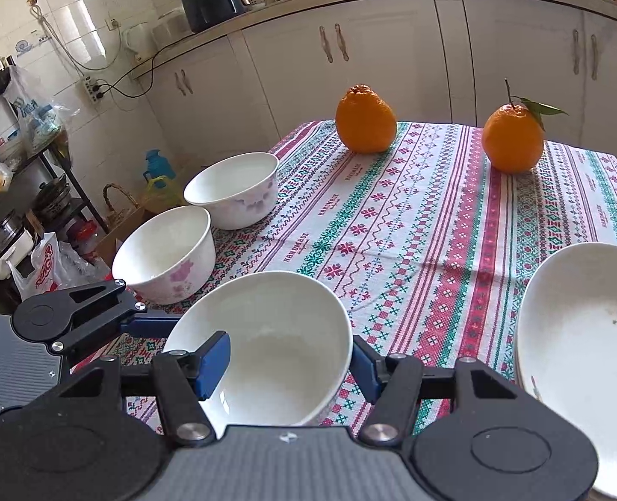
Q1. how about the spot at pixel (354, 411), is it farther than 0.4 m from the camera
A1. No.

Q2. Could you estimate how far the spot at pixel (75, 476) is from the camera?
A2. 0.03 m.

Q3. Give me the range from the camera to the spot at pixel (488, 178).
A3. 0.32 m.

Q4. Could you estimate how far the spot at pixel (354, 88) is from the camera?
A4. 0.37 m.

